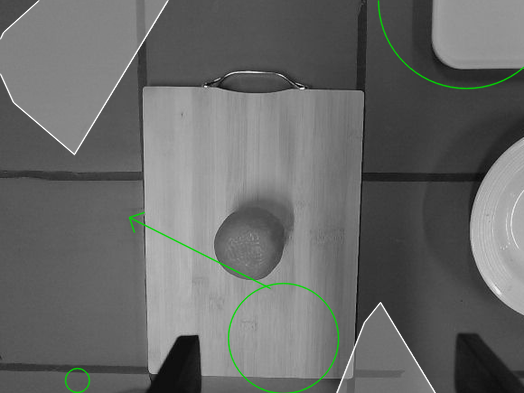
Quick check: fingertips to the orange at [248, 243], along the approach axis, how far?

24.6 centimetres

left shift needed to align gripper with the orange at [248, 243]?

Yes

